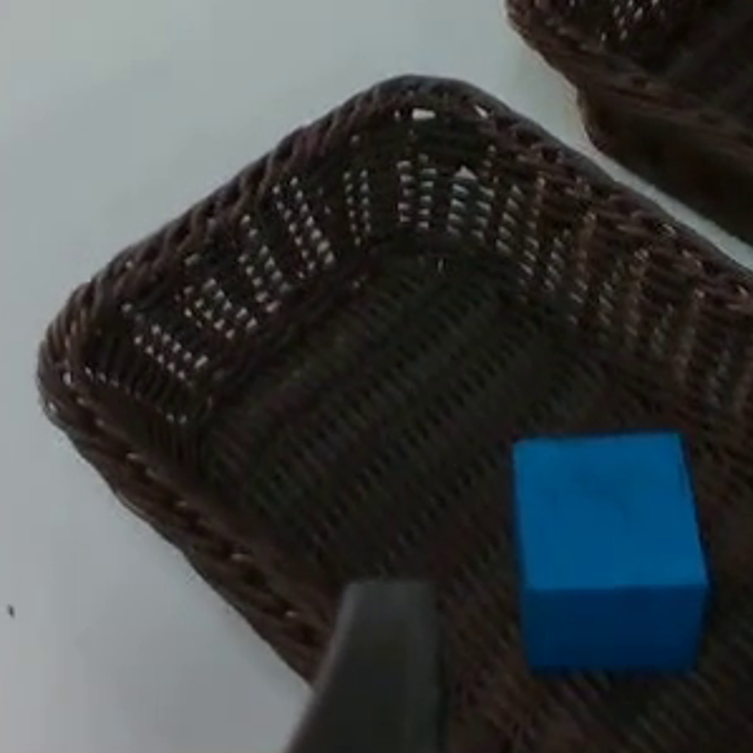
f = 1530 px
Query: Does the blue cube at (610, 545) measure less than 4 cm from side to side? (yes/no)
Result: No
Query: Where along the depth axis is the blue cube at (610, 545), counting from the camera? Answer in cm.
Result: 42.8
